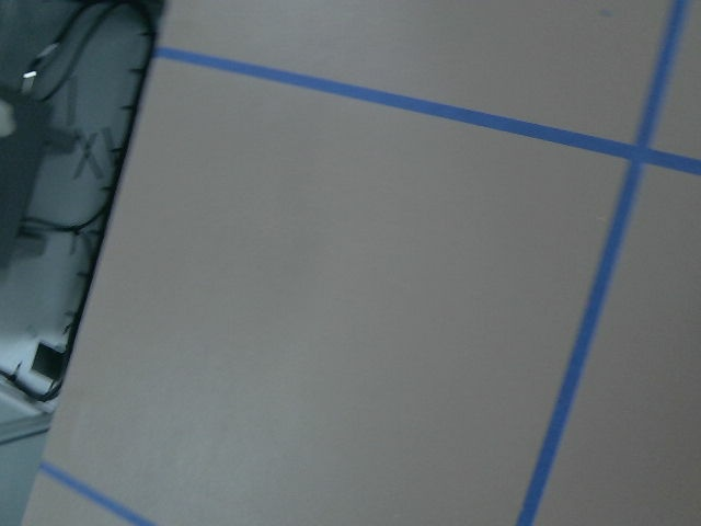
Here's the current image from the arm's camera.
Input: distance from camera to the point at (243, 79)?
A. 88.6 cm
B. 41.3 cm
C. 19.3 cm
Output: B
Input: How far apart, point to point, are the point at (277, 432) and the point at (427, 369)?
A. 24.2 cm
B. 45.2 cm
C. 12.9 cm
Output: C
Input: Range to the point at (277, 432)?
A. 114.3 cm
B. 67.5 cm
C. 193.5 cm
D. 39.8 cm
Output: D
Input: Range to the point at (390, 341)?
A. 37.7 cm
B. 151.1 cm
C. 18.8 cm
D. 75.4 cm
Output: A
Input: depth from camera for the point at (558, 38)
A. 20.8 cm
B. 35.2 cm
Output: B
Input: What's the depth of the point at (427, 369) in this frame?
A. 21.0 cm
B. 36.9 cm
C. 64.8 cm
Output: B
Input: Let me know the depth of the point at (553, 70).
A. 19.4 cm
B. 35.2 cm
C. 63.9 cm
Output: B
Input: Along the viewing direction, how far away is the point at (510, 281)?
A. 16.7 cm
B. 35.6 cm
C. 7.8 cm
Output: B
